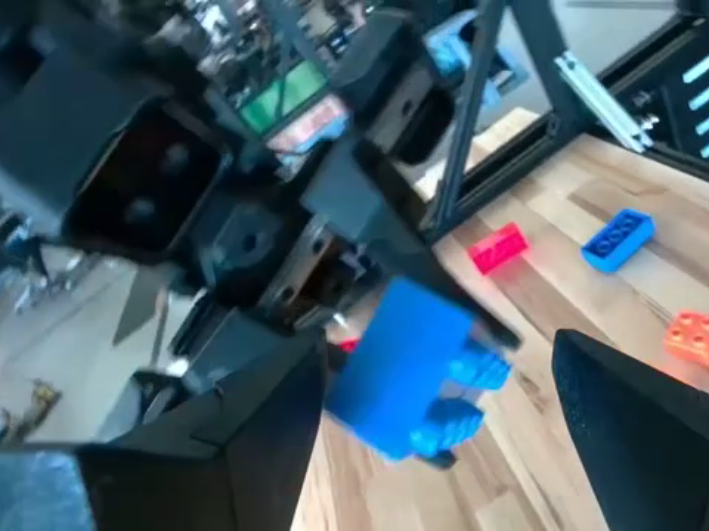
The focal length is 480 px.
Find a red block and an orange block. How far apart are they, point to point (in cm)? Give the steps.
Red block: at (505, 244), depth ~ 55.5 cm
Orange block: at (694, 338), depth ~ 35.4 cm
Gap across the image ~ 12.8 cm
Depth gap = 55.5 - 35.4 = 20.1 cm
Total distance = sqrt(gap across the image**2 + depth gap**2) = sqrt(12.8**2 + 20.1**2) = 23.8 cm
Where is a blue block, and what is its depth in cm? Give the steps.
Position in the image: (627, 233)
Opposite edges: (593, 265), (644, 214)
Apparent span = sqrt((644 - 593)**2 + (265 - 214)**2) = 72 px
Physical span ~ 7.0 cm
Distance = focal length * physical span / apparent span = 480 * 7.0 / 72 = 46.7 cm
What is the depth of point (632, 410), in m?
0.078
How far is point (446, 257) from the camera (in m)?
0.636
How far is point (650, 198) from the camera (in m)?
0.508
